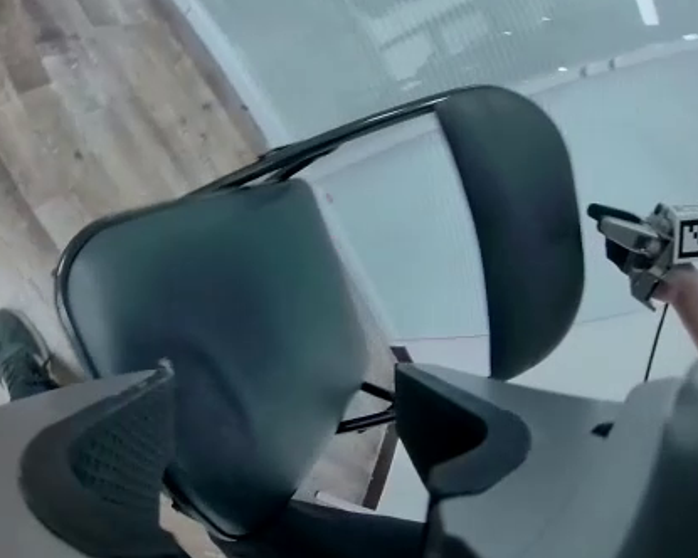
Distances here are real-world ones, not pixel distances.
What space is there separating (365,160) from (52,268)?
3.333ft

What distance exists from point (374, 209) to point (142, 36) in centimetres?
110.6

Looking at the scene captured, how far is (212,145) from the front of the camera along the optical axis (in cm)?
69.2

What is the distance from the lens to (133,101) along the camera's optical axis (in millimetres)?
443

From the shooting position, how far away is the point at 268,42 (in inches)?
26.06

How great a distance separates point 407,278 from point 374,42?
98.2 cm

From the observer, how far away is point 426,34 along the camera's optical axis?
0.590 metres

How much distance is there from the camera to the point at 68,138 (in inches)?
12.06

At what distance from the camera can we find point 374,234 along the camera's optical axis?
3.727 ft

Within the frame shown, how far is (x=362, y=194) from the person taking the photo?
1020 millimetres

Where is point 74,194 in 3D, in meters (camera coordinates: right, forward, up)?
(-0.598, 0.336, 0.178)

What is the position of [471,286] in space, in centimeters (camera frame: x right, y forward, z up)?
(57.6, 119.0, -4.2)

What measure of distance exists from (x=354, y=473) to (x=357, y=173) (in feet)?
4.764

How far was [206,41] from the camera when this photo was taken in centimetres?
64.2

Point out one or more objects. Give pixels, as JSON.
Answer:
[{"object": "seat", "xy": [219, 340]}]

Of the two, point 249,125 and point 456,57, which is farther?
point 249,125

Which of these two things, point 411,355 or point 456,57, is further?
point 411,355

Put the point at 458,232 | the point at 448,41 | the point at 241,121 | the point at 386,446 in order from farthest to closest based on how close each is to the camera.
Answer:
the point at 386,446, the point at 458,232, the point at 241,121, the point at 448,41
